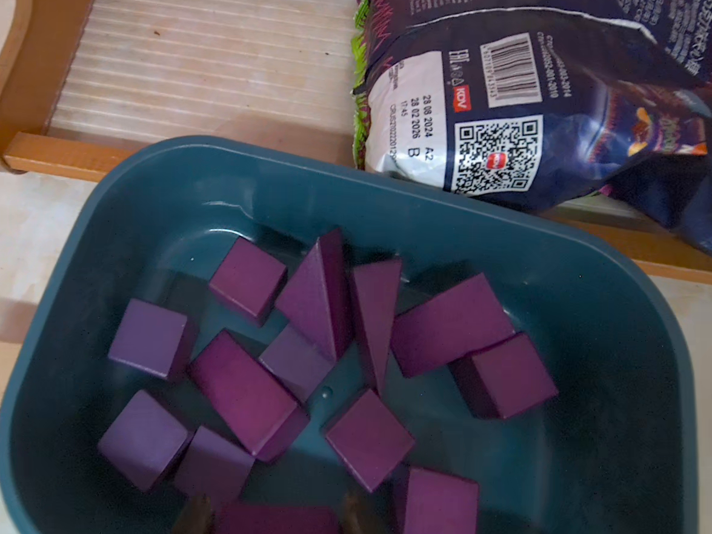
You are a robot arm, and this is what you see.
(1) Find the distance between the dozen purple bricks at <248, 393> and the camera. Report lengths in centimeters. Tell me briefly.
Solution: Looking through the camera, the dozen purple bricks at <248, 393> is about 18.5 centimeters away.
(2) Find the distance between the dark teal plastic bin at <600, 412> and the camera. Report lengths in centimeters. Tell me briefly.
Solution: Looking through the camera, the dark teal plastic bin at <600, 412> is about 20.2 centimeters away.
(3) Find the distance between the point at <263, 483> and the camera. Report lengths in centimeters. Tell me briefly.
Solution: Looking through the camera, the point at <263, 483> is about 19.3 centimeters away.
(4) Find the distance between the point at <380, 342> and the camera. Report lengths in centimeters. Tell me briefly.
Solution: Looking through the camera, the point at <380, 342> is about 19.5 centimeters away.
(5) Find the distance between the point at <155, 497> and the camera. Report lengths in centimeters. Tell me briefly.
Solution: Looking through the camera, the point at <155, 497> is about 17.1 centimeters away.
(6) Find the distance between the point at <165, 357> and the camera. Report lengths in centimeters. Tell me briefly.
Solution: Looking through the camera, the point at <165, 357> is about 17.4 centimeters away.
